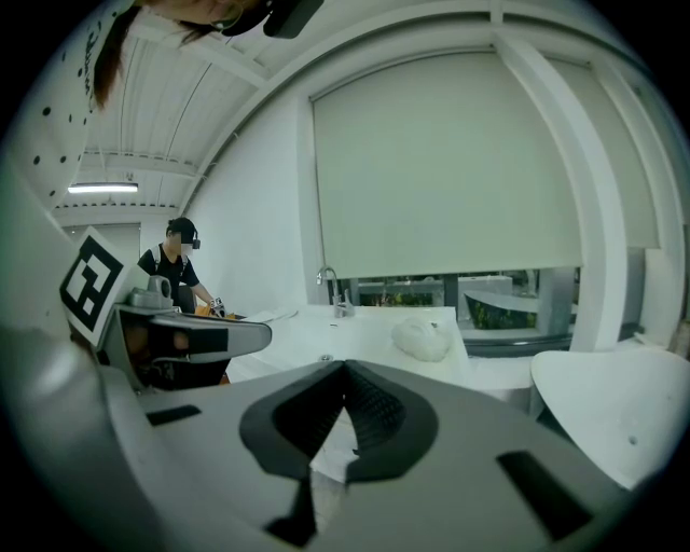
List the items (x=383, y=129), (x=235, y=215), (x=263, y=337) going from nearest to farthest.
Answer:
(x=263, y=337) < (x=383, y=129) < (x=235, y=215)

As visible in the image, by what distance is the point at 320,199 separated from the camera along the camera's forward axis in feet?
3.411

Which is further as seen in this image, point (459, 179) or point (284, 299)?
point (284, 299)

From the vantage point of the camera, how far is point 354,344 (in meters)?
0.556

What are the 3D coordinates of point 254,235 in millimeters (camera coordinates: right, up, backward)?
(-723, 316, -1137)

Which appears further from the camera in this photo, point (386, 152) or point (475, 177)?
point (386, 152)

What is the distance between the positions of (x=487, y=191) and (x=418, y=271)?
545 mm

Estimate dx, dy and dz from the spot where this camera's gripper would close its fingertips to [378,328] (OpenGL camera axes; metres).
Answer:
(0.129, -0.155, -0.521)

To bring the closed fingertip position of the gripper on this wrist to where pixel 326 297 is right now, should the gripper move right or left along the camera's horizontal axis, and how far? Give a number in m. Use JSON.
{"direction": "left", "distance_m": 0.147}

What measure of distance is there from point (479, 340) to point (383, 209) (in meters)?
1.072

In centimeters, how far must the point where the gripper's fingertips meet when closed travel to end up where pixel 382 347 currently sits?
43.5

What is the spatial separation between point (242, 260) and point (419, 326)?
56.45 inches

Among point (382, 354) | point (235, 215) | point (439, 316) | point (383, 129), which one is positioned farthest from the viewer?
point (235, 215)

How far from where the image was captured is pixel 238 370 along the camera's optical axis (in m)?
0.568

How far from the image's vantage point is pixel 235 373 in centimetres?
59.9

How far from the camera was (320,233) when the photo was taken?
107.0 centimetres

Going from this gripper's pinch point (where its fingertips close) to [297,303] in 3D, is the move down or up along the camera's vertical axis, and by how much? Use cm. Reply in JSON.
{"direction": "down", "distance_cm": 11.7}

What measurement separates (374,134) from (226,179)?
1.593 metres

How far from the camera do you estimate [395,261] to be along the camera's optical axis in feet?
2.829

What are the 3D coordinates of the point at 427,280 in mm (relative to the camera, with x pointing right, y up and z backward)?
(680, -39, -1318)

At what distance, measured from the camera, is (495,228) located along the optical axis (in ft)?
1.991

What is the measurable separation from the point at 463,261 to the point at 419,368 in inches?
23.86

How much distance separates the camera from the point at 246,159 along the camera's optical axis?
46.02 inches

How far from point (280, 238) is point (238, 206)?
717 millimetres

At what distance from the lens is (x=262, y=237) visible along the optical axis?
3.583 feet

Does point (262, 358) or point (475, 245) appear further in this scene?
point (475, 245)

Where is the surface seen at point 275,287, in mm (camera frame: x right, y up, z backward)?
(-507, -76, -1071)
